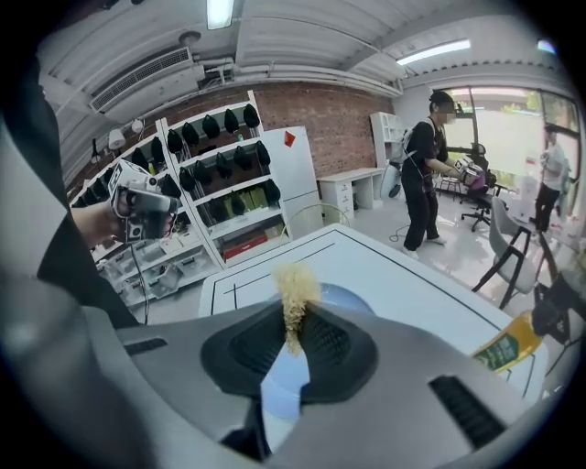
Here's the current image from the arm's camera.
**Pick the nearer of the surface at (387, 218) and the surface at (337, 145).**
The surface at (387, 218).

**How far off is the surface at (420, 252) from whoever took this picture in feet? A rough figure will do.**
4 ft.

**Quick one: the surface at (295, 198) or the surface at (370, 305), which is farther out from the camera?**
The surface at (295, 198).

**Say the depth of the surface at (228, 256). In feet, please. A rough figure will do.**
6 ft.

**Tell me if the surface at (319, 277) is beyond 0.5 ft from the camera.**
Yes.

